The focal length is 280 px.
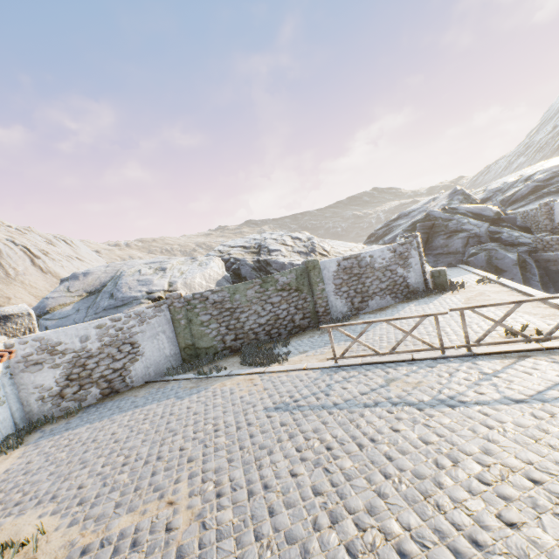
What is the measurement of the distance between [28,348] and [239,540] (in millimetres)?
10050

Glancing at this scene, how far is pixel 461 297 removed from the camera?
12.5 metres

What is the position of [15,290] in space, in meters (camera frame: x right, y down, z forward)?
(-26.23, 1.08, 27.75)

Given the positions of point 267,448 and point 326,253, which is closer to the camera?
point 267,448

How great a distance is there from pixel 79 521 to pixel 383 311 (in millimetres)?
12267

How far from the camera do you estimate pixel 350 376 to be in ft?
24.8

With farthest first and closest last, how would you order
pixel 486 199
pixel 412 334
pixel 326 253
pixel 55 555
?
pixel 486 199 → pixel 326 253 → pixel 412 334 → pixel 55 555

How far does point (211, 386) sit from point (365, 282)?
344 inches

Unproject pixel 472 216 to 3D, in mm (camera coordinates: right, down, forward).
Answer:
(15149, -4981, 21984)

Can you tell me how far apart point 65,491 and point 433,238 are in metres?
25.5

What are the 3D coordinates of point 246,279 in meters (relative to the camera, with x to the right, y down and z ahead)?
(-1.83, 0.02, 15.58)

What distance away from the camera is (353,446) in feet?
16.2

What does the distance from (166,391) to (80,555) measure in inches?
226

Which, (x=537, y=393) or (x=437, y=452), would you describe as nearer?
(x=437, y=452)

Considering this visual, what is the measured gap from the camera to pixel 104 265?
17719 mm

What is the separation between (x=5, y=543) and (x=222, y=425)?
12.5 feet

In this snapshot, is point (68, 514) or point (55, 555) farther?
point (68, 514)

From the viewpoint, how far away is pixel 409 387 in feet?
21.0

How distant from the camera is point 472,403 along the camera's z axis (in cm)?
534

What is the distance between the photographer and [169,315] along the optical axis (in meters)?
11.8

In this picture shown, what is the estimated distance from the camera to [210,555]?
3615 millimetres

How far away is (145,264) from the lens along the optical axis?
18.1m

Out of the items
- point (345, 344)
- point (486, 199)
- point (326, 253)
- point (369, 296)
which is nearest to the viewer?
point (345, 344)
